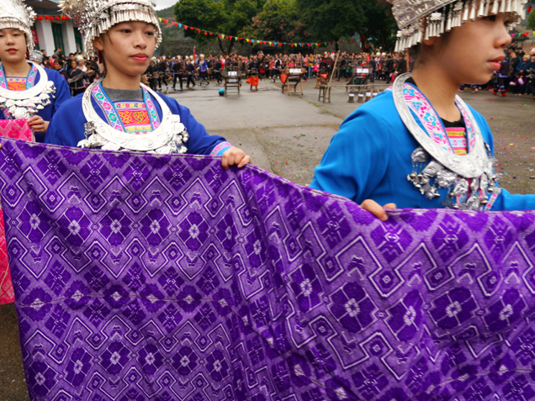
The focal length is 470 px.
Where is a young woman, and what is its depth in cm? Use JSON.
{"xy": [125, 67], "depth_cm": 138.0}
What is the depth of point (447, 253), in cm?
97.6
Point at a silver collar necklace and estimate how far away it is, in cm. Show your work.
Position in the image: (133, 141)
Edges: (86, 125), (188, 137)
Apparent span = √((188 − 86)² + (137 − 125)²) = 103 px
Actual span ≈ 29.7 cm
Distance = focal length × actual span ÷ apparent span = 470 × 29.7 ÷ 103 = 135.5 cm
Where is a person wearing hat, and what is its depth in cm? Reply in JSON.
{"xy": [13, 65], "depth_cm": 212.0}
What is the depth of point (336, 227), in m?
0.98
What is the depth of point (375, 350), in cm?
98.3
